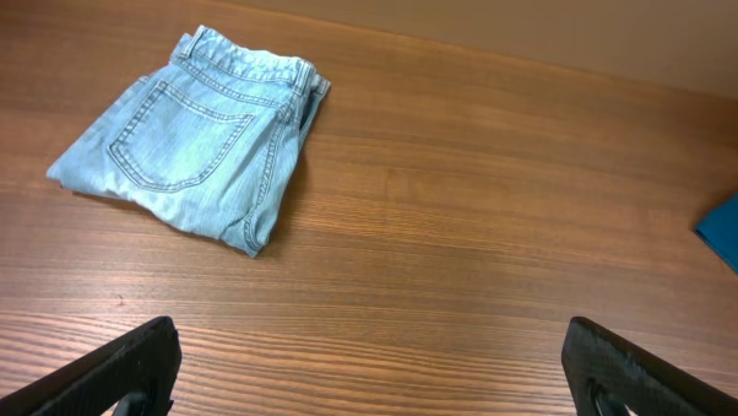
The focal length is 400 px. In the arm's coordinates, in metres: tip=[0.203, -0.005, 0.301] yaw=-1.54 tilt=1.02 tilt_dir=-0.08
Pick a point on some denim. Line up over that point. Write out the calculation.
Denim: pixel (186, 151)
Going straight down, the gripper lands at: (310, 412)
Error right in the image ≈ -0.162 m
Error up in the image ≈ 0.251 m
Image right, in the arm's axes = (cos(yaw), sin(yaw)) = (cos(-1.54), sin(-1.54)) = (0.031, -1.000)
Image up, in the arm's axes = (-sin(yaw), cos(yaw)) = (1.000, 0.031)
Move = error right × image right + error up × image up = -0.162 × (0.031, -1.000) + 0.251 × (1.000, 0.031) = (0.246, 0.170) m
Goal = tip + move = (0.203, -0.005) + (0.246, 0.170) = (0.449, 0.165) m
Distance to move = √(0.246² + 0.170²) = 0.299 m
Lined up before the move (within 0.02 m)? 0.299 ≥ 0.02, so no
